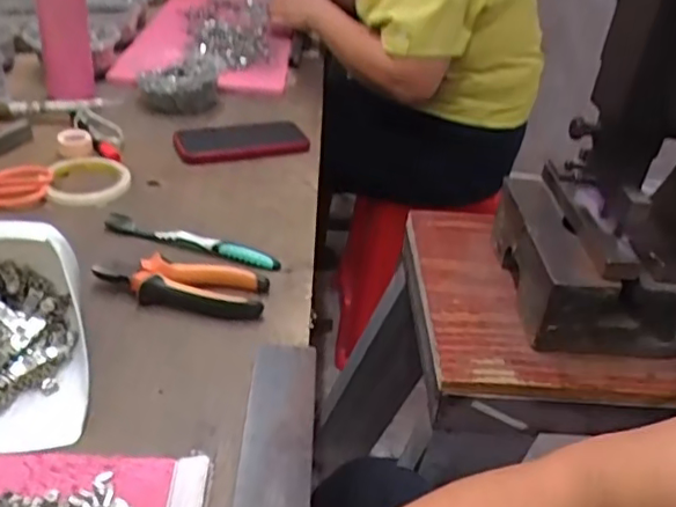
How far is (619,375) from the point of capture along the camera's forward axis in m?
0.608

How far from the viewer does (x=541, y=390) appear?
592 millimetres

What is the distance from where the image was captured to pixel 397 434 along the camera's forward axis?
1285 millimetres

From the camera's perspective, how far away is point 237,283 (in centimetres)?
60.3

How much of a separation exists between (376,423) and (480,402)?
0.482 metres

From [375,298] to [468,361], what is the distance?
94.1 cm

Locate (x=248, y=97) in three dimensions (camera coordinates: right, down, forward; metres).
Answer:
(-0.137, -0.237, 1.003)

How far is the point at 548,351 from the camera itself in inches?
24.49

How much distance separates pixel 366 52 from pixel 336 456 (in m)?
0.695

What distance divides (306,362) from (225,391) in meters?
0.068

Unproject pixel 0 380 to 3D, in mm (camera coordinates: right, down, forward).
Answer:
(-237, 89, 462)

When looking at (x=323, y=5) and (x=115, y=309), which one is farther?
(x=323, y=5)

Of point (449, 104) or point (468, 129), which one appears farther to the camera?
point (468, 129)

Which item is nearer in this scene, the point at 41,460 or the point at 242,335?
the point at 41,460

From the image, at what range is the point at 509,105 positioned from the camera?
1.305 meters

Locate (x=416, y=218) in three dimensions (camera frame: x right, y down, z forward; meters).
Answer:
(0.098, -0.044, 0.826)

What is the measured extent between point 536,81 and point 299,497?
1.083 m

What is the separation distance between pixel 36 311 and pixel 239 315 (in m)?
0.161

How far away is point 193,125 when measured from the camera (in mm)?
899

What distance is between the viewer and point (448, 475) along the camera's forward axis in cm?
63.9

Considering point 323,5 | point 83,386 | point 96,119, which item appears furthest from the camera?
point 323,5

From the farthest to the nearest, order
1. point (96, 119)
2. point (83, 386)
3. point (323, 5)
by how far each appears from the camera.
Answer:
point (323, 5) → point (96, 119) → point (83, 386)

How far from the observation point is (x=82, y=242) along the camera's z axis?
0.672 metres
